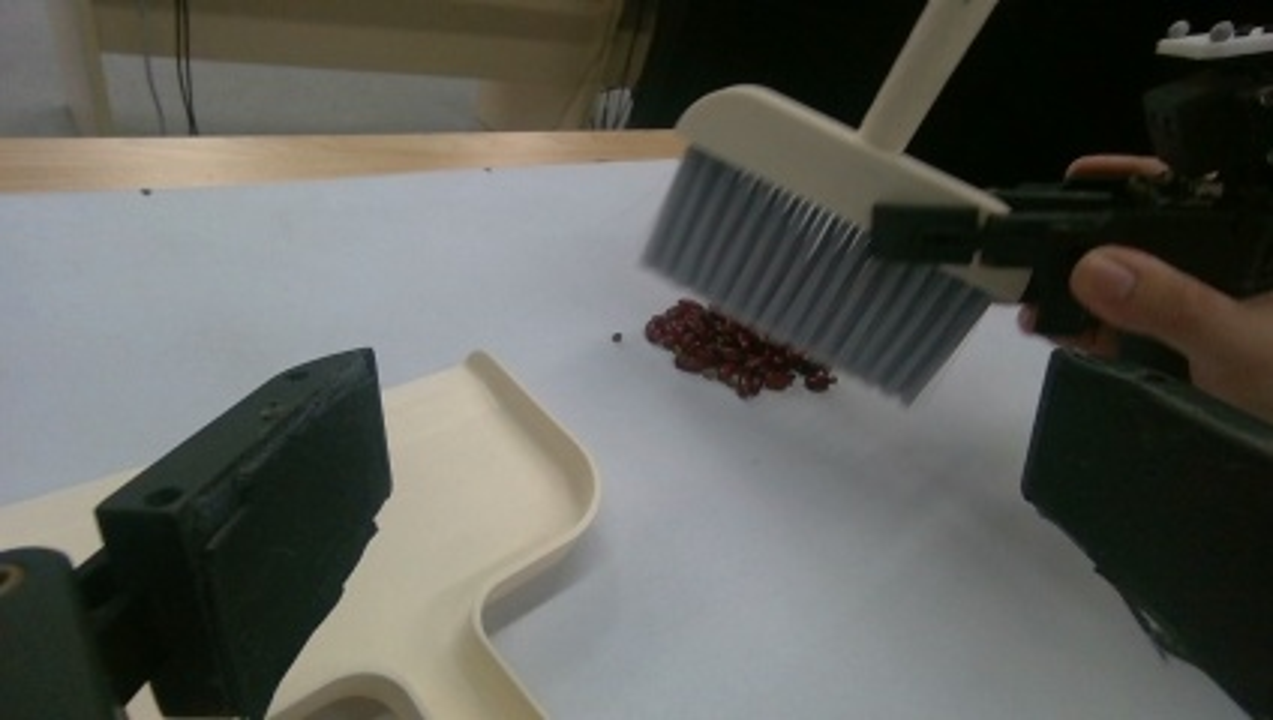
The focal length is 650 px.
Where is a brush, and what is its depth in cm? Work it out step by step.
Pixel: (785, 178)
Endpoints: (652, 234), (986, 194)
Size in pixels = √((986 - 652)² + (234 - 194)²) = 336 px
Physical size ≈ 14.7 cm
Depth = focal length × physical size / size in pixels = 650 × 14.7 / 336 = 28.4 cm
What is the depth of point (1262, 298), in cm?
22.6
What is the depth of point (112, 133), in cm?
130.6
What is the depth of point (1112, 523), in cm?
8.0
